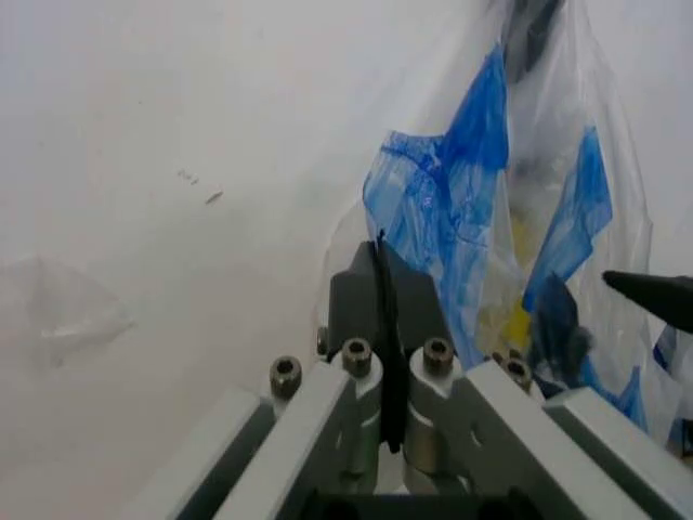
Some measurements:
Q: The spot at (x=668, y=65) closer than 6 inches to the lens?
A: no
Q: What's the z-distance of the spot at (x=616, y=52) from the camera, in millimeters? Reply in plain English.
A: Relative to the camera, the spot at (x=616, y=52) sits at a depth of 324 millimeters.
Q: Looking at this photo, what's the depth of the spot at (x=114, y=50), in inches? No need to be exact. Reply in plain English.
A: Looking through the camera, the spot at (x=114, y=50) is about 8 inches away.
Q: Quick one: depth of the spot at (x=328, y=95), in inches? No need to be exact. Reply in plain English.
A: The spot at (x=328, y=95) appears at a camera distance of 10 inches.
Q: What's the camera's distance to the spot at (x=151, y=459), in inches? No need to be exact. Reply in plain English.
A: Seen from the camera, the spot at (x=151, y=459) lies at a depth of 13 inches.
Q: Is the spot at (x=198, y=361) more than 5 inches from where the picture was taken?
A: yes
